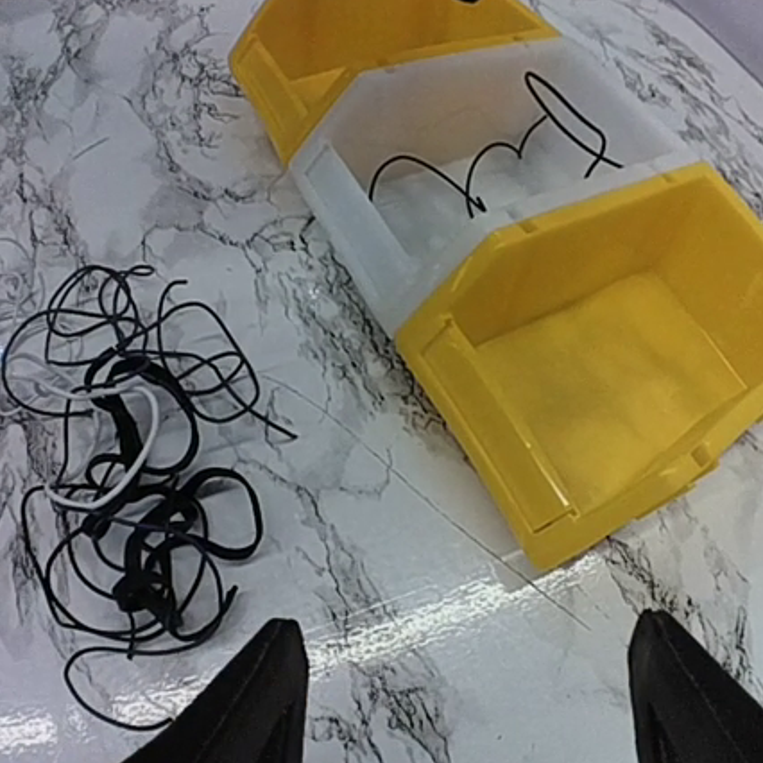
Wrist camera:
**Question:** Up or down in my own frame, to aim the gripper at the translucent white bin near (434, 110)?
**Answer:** up

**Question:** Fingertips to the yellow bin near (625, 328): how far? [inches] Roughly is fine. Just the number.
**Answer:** 10

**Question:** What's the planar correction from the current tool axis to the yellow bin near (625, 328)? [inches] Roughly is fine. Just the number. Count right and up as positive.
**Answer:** (3, -2)

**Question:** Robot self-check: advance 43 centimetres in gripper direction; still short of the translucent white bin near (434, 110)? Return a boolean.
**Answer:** False

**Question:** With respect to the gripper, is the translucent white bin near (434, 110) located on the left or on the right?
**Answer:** left

